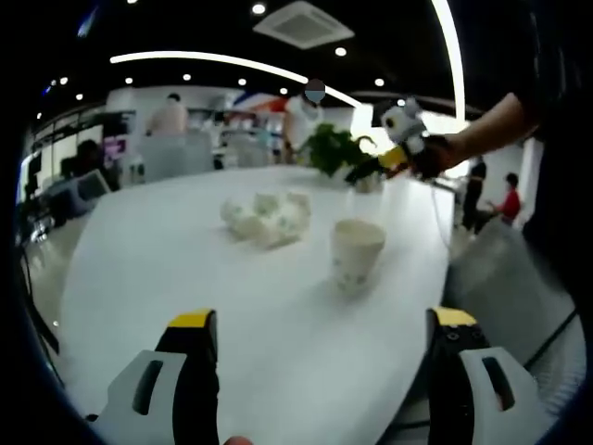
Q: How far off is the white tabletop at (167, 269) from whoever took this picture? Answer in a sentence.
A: It's 255 millimetres away.
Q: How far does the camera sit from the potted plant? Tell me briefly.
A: 805 millimetres.
